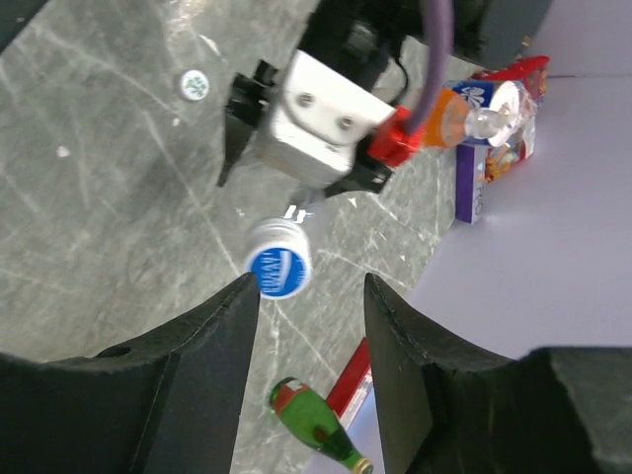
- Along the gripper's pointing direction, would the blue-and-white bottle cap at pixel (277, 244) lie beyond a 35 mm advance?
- no
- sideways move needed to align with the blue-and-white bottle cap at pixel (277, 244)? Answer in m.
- left 0.014 m
